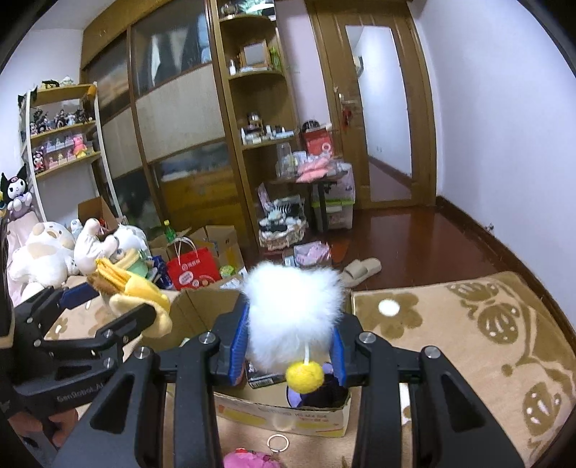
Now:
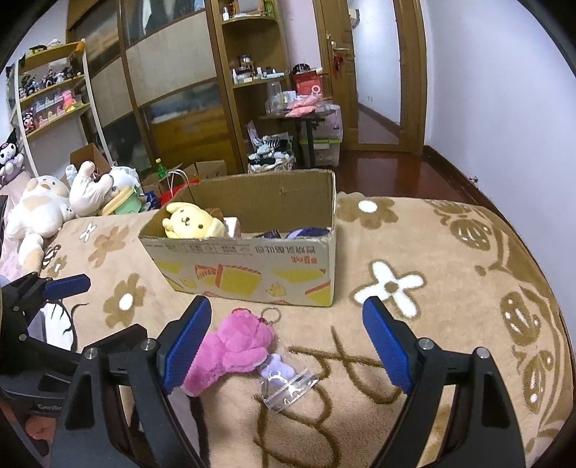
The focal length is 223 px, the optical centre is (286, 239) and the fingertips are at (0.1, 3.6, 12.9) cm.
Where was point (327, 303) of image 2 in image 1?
[338, 436]
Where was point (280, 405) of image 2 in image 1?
out of view
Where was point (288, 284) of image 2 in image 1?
[297, 427]
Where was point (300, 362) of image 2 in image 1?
out of view
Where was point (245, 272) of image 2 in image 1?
[249, 415]
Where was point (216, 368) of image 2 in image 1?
out of view
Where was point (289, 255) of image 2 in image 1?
[297, 416]
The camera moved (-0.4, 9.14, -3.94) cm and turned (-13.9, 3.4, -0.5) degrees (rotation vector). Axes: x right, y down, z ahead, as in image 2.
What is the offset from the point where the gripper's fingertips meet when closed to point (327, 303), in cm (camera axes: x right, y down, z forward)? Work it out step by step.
In image 1: (338, 436)
Lens distortion: too large to triangulate
Depth by eye: about 25.2 cm
Right of the camera: about 4.7 cm
Down from the camera: about 7.6 cm
Offset = (right, down, depth) - fingertips = (4.7, 7.6, 25.2) - (0.1, 3.6, 12.9) = (4.6, 4.0, 12.3) cm
Between the fingers? no
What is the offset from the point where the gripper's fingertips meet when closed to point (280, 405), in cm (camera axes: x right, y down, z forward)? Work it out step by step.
In image 1: out of view, so can't triangulate
Depth by eye: about 17.3 cm
Right of the camera: about -0.6 cm
Down from the camera: about 16.3 cm
Offset = (right, down, depth) - fingertips = (-0.6, 16.3, 17.3) - (0.1, 3.6, 12.9) = (-0.7, 12.7, 4.4) cm
Between the fingers? no
